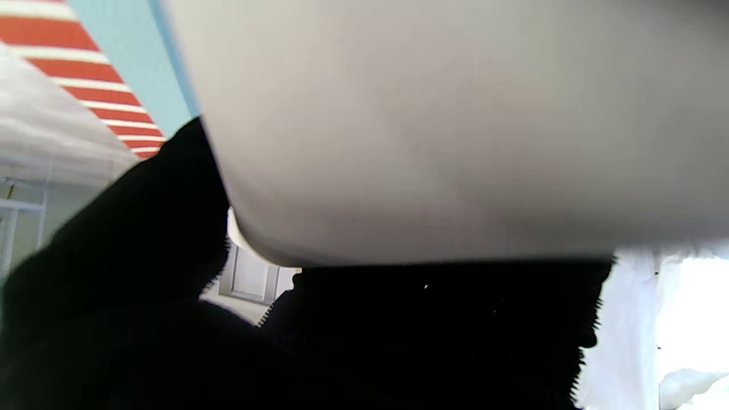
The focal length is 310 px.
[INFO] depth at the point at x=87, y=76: 3.9 inches
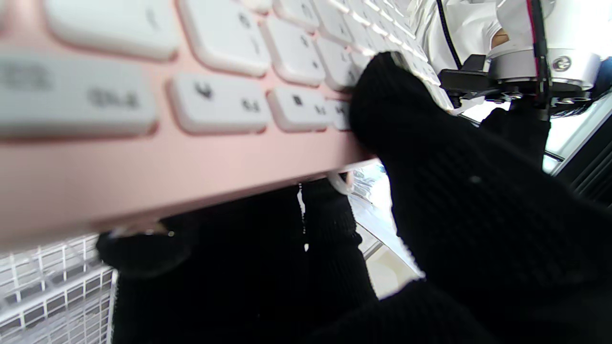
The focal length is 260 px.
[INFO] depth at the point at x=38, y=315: 7.5 inches
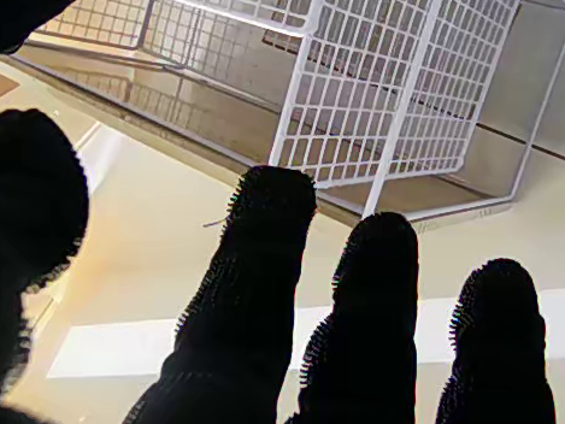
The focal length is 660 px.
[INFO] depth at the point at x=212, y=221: 26.3 inches
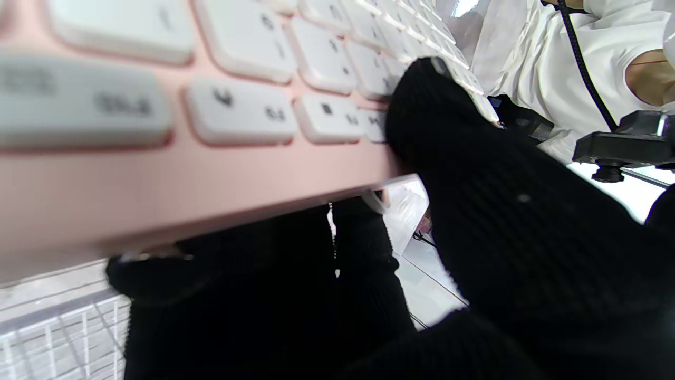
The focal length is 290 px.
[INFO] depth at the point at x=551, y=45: 30.0 inches
